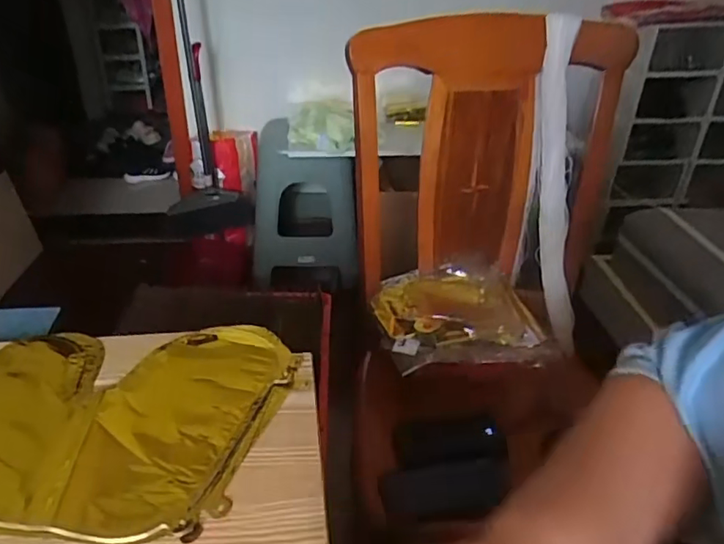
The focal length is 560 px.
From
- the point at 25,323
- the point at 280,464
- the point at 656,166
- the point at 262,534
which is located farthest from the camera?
the point at 656,166

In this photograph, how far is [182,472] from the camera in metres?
0.395

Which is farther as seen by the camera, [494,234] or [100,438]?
[494,234]

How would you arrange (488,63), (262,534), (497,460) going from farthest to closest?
(488,63), (497,460), (262,534)

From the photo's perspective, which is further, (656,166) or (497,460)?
(656,166)

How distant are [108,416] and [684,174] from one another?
258.2 cm

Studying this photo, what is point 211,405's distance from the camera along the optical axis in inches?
17.88

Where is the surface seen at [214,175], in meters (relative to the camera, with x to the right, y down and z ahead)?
(-0.566, -0.367, 2.099)

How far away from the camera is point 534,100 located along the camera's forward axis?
3.510 feet

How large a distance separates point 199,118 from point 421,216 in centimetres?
127.6

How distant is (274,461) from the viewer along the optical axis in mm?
414

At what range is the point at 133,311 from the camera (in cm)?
95.6

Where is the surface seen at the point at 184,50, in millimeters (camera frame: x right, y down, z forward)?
(-575, -712, 1768)

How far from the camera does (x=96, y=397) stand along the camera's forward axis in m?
0.452

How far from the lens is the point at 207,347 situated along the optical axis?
0.515m

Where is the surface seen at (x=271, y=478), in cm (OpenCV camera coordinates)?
(-6.6, 14.9, 40.0)

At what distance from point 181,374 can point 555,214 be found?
0.866 metres

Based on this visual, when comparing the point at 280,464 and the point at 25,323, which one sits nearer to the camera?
the point at 280,464

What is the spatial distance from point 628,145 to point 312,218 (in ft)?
4.453

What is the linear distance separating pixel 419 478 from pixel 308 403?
0.418m

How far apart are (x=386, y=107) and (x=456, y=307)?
4.417 ft

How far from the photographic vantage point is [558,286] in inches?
44.06

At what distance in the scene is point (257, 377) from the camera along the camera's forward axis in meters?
0.484
